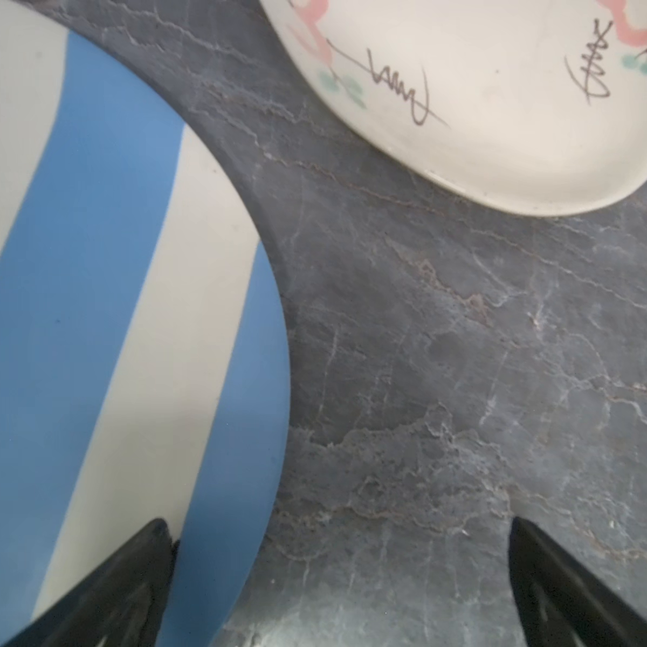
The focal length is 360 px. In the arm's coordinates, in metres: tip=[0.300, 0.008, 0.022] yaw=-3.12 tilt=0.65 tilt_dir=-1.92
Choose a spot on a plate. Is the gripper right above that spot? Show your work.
Plate: at (530, 102)
Going straight down, the gripper lands at: (321, 510)
Offset right in the picture ≈ 0.086 m
Offset up in the picture ≈ 0.144 m
Picture right, in the arm's axes = (cos(yaw), sin(yaw)) = (cos(-3.12), sin(-3.12)) = (-1.000, -0.022)
Picture up, in the arm's axes = (-sin(yaw), cos(yaw)) = (0.022, -1.000)
Move = offset right × picture right + offset up × picture up = 0.086 × (-1.000, -0.022) + 0.144 × (0.022, -1.000) = (-0.083, -0.146) m
Target = tip + move = (0.300, 0.008) + (-0.083, -0.146) = (0.217, -0.138) m
Distance to move = √((-0.083)² + (-0.146)²) = 0.168 m
Lined up (within 0.02 m)? 0.168 ≥ 0.02, so no
